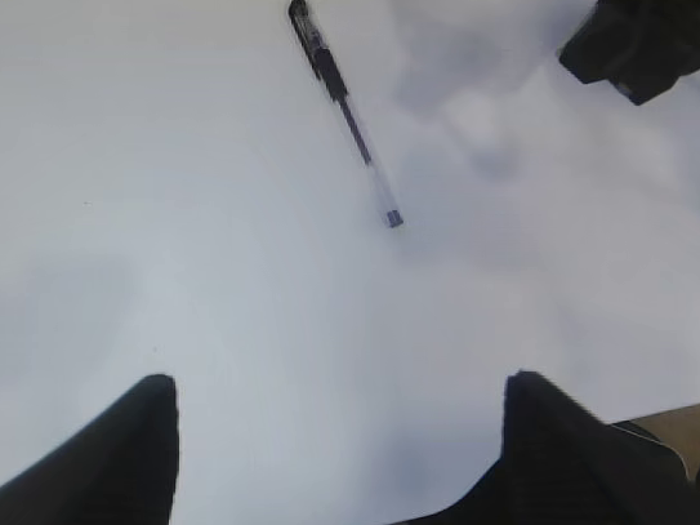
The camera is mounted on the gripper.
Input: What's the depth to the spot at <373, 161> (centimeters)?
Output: 37.0 cm
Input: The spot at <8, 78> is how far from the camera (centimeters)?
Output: 36.0 cm
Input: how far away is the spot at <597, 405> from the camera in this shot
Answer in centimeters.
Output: 36.1 cm
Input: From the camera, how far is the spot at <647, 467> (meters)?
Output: 0.086 m
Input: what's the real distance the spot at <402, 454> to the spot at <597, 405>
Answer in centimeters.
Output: 11.2 cm
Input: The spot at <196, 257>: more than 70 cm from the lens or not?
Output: no
